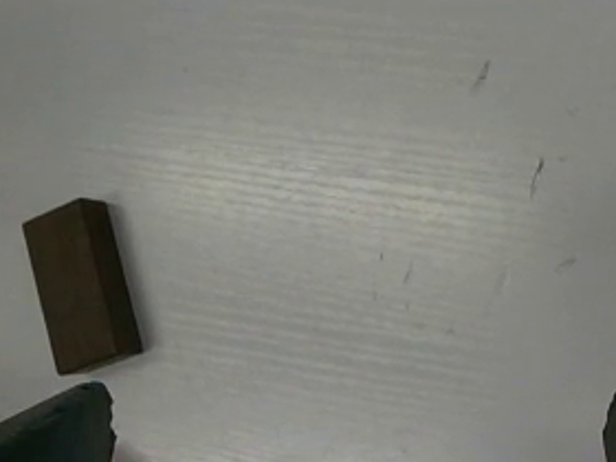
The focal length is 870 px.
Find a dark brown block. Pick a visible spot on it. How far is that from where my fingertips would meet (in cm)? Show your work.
Where the fingertips would meet: at (356, 406), depth ~ 14.9 cm
Dark brown block: at (89, 313), depth ~ 30.9 cm
Ahead = object depth - fingertip depth = 30.9 - 14.9 = 16.0 cm
Right of the fingertips ~ -10.1 cm
Down from the fingertips ~ -1.3 cm
Total distance = sqrt(ahead**2 + right**2 + down**2) = sqrt(16.0**2 + (-10.1)**2 + (-1.3)**2) = 19.0 cm
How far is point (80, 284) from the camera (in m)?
0.310
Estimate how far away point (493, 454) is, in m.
0.270
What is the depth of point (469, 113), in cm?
27.4
